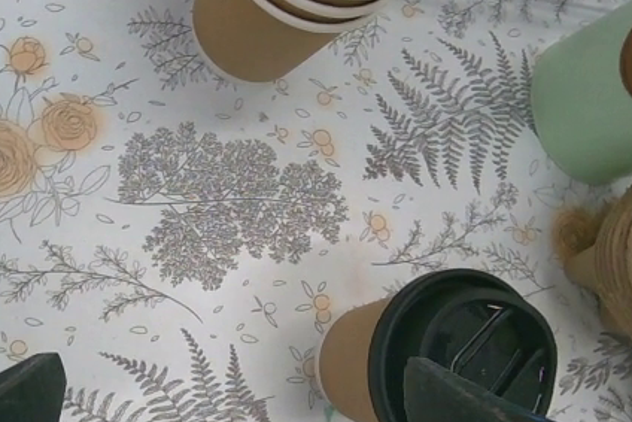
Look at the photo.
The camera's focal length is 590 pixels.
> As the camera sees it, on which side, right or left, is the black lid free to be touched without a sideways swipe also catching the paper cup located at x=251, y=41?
Right
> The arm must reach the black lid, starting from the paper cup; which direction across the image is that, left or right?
Right
